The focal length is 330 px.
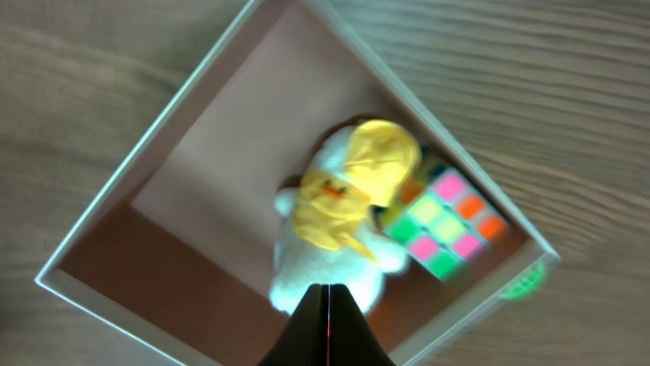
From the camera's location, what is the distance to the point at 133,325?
0.636 feet

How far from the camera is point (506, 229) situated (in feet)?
0.657

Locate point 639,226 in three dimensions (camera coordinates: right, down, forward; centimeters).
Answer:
(26.6, 3.7, 27.4)

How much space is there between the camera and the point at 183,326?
0.705 ft

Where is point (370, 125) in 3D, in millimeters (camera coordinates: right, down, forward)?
(29, -34, 198)

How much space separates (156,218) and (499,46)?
0.275 meters

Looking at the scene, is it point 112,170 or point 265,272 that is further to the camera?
point 265,272

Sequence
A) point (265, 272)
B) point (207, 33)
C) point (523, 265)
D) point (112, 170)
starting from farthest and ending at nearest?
1. point (265, 272)
2. point (112, 170)
3. point (207, 33)
4. point (523, 265)

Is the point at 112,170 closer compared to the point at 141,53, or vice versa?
the point at 141,53

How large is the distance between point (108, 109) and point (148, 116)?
2.7 cm

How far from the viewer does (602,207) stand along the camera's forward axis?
26.7 cm

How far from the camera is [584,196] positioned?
262mm

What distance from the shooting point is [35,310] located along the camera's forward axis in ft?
0.923

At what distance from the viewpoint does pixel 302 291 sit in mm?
187

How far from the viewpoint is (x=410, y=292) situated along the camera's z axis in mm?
226

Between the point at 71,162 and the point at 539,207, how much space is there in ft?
1.182

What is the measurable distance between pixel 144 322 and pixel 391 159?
179 mm

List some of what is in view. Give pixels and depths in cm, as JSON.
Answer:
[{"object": "container", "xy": [209, 188], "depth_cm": 24.6}]
